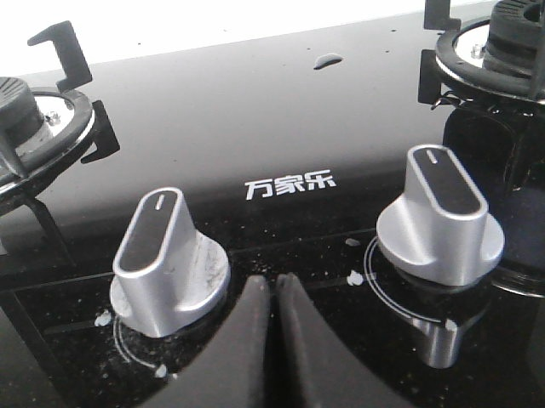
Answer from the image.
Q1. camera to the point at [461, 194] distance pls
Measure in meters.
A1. 0.138 meters

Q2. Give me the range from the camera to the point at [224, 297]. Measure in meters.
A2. 0.157 meters

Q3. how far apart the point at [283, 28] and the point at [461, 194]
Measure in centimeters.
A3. 45.6 centimeters

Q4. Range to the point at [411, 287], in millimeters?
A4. 159 millimeters

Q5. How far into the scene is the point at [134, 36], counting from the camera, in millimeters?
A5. 531 millimeters

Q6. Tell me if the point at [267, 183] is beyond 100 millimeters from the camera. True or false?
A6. True

